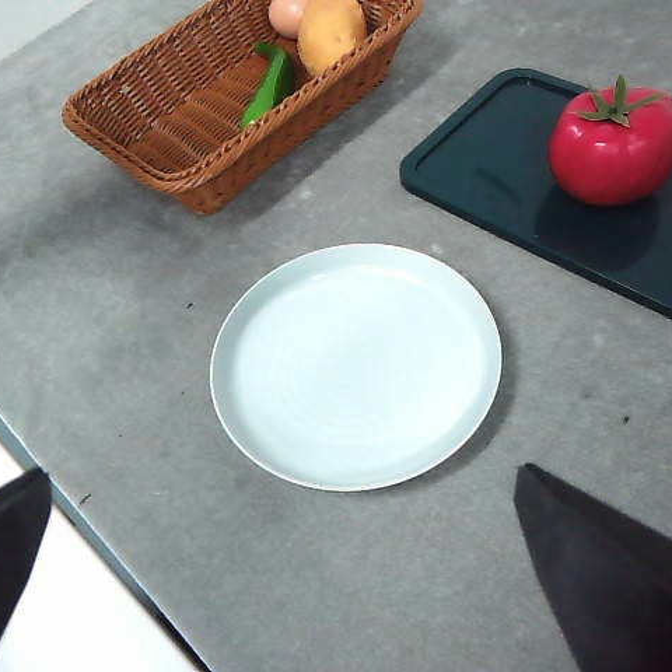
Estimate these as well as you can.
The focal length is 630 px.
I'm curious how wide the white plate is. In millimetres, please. Approx. 183mm.
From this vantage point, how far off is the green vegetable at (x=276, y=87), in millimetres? Approx. 541mm.
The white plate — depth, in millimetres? Approx. 412mm.
